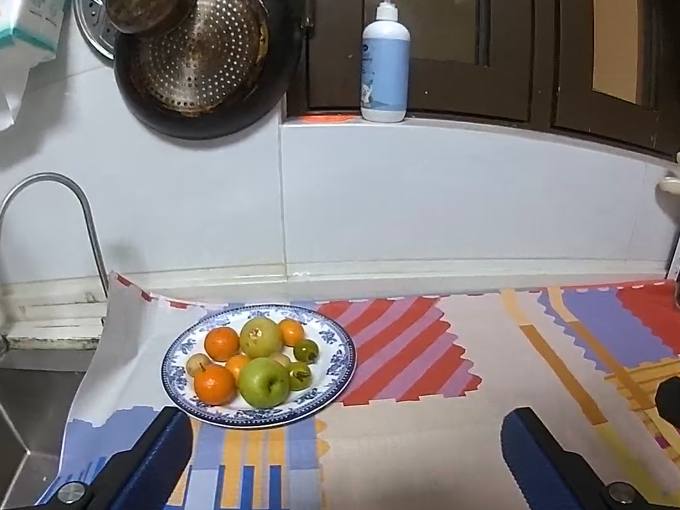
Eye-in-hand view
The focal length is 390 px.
Input: Across the image, toward the small orange at (214, 384), which way does the blue-patterned plate at (335, 367) need to go? Left or right?
Output: left
Input: In the wrist camera image, does the black pan at (203, 81) need to be moved right or left to be at the blue-patterned plate at (335, 367)?
Output: right
Input: For the green apple at (263, 384) to reach the location of the black pan at (203, 81), what distances along the camera's left/right, up/down and forward/back are needed?
Output: left 0.079 m, up 0.316 m, forward 0.008 m
Input: Which vertical direction in the frame gets the black pan at (203, 81) over to the small orange at (214, 384)?
Output: down
